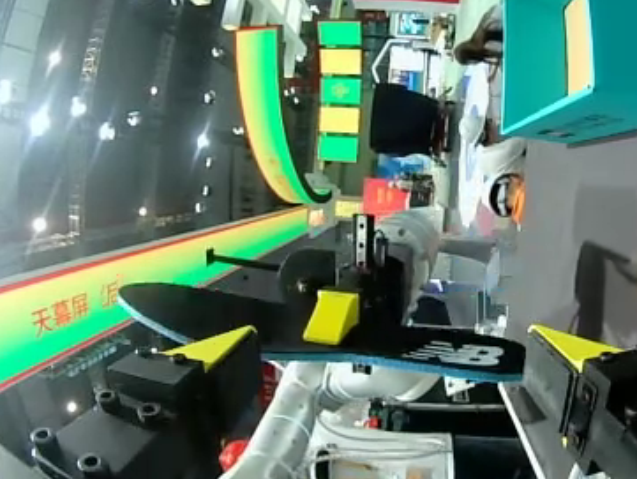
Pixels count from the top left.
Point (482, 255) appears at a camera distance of 3.38 metres.
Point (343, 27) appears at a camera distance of 7.31 metres.
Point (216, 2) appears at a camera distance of 6.36 metres.
